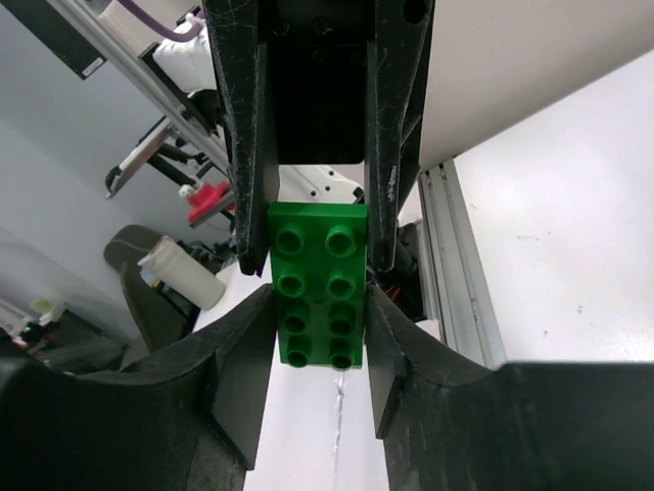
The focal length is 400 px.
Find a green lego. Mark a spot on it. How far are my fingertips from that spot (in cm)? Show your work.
Where the fingertips would meet: pixel (320, 294), depth ≈ 14.9 cm
Green lego: pixel (317, 237), depth ≈ 12.6 cm
Forward = object depth - fingertip depth = 12.6 - 14.9 = -2.3 cm
Right of the fingertips ≈ 0.0 cm
Down from the fingertips ≈ -2.1 cm
Total distance = √(forward² + right² + down²) = √((-2.3)² + 0.0² + (-2.1)²) = 3.1 cm
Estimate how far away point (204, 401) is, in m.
0.069
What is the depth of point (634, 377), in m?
0.033
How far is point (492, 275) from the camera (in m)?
0.501
